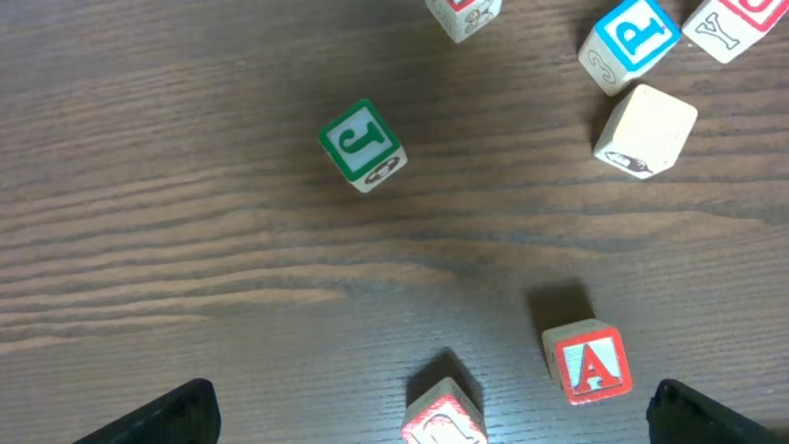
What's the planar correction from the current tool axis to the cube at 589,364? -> right by 72 millimetres / down by 62 millimetres
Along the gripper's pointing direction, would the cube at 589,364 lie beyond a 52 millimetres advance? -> yes
